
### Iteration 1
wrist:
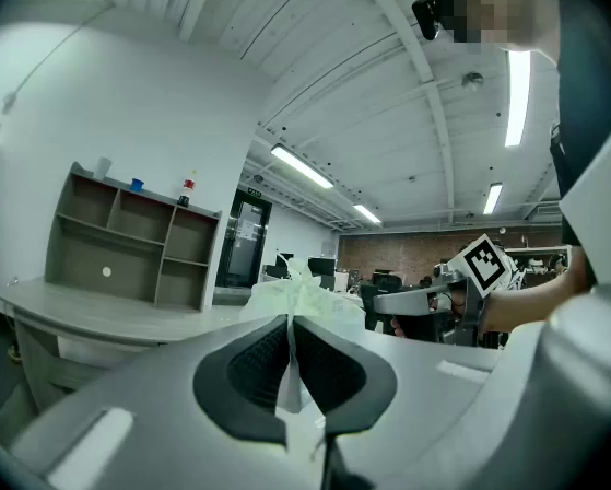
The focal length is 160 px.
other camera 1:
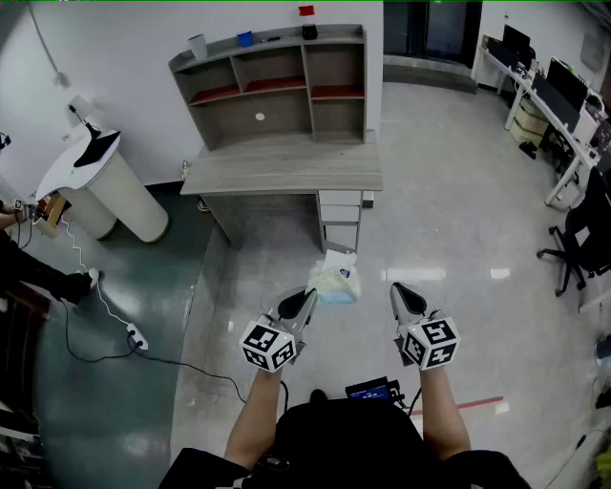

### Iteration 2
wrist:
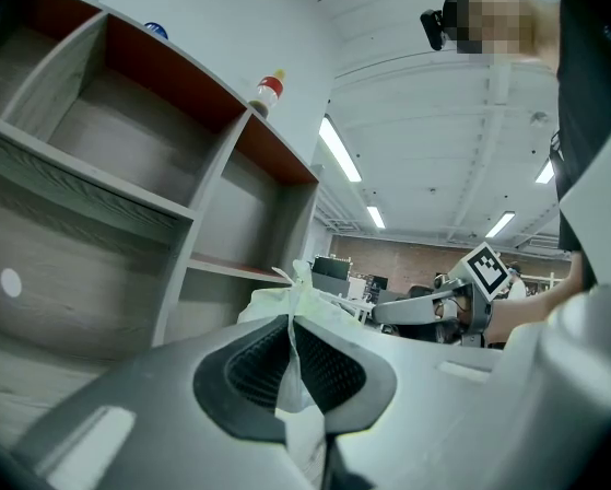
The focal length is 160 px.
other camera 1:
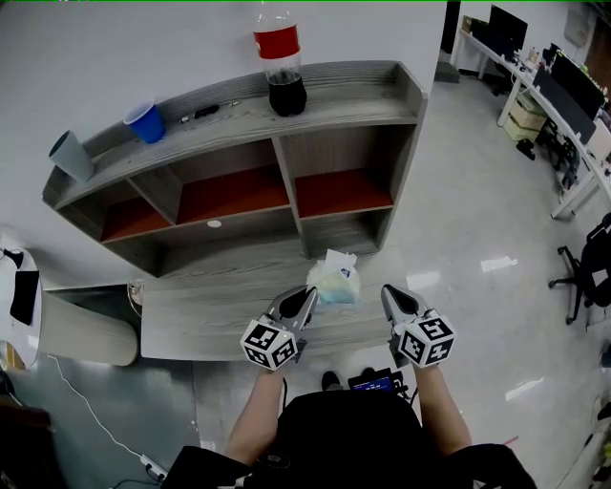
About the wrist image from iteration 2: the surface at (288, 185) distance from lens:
0.5 m.
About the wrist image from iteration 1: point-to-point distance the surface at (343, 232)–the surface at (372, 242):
1.0 m.
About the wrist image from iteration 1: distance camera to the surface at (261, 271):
4.1 m.
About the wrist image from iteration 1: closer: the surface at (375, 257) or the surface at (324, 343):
The surface at (324, 343).
